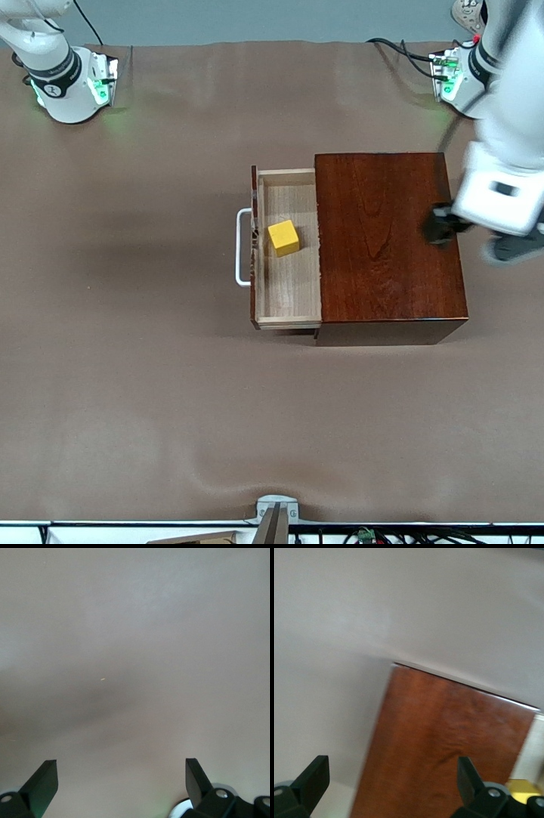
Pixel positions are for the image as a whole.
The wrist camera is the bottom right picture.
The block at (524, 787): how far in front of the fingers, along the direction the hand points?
265 millimeters
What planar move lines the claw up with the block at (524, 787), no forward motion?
250 millimeters right, 172 millimeters down
